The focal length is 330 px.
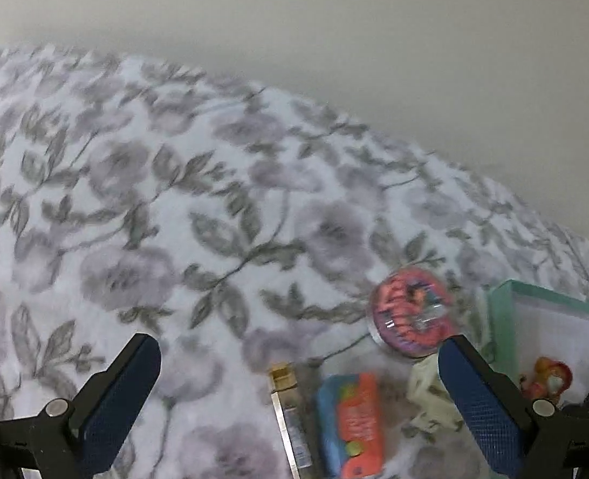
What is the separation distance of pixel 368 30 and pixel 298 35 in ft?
0.273

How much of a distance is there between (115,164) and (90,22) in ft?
1.037

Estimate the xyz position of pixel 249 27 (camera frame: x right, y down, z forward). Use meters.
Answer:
(-0.056, -0.260, 0.345)

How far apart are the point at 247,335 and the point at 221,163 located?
6.42 inches

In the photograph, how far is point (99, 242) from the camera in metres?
0.229

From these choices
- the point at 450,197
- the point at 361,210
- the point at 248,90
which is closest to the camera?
the point at 361,210

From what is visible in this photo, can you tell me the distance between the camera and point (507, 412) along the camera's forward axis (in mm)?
62

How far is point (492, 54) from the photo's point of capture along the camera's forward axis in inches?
11.44

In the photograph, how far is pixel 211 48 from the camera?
0.372 m

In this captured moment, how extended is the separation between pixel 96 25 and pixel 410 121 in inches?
19.08

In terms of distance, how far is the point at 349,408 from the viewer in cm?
18.6

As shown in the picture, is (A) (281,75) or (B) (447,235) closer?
(B) (447,235)

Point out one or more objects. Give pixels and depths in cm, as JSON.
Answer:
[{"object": "gold rectangular case", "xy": [293, 422], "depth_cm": 17.5}, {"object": "floral bedspread", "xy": [82, 222], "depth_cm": 23.4}]

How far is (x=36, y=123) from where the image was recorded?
283 millimetres

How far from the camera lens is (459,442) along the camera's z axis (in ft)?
0.658

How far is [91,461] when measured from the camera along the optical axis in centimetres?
5.5

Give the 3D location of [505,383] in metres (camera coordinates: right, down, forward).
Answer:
(0.059, 0.040, 0.073)

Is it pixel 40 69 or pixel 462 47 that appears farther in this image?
pixel 40 69
